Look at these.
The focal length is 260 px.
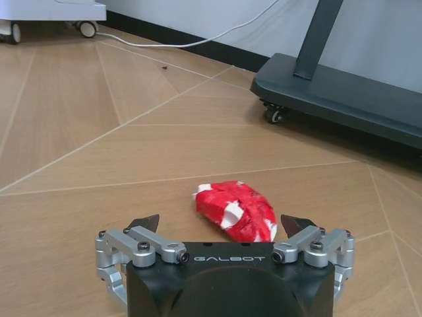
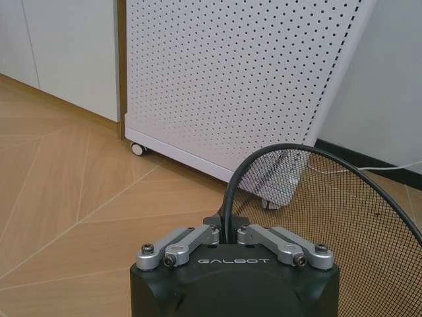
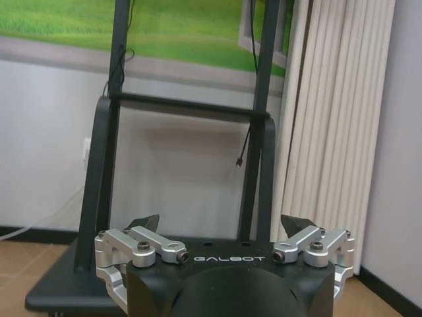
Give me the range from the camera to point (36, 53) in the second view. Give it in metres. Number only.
0.93
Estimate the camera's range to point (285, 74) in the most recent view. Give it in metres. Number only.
1.01
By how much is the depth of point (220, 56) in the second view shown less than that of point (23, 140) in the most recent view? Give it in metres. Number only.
0.40
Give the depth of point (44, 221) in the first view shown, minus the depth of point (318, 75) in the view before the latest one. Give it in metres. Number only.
-0.30
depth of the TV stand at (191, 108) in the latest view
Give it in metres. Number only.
0.76
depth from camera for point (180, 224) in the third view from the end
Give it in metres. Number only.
0.26
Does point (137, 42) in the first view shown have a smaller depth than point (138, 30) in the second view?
no
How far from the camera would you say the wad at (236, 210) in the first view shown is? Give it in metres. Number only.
0.24
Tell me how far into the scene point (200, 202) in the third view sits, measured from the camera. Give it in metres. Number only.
1.09
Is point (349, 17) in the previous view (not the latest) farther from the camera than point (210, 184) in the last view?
no
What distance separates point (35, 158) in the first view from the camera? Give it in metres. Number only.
0.30
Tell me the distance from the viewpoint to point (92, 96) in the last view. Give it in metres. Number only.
1.00
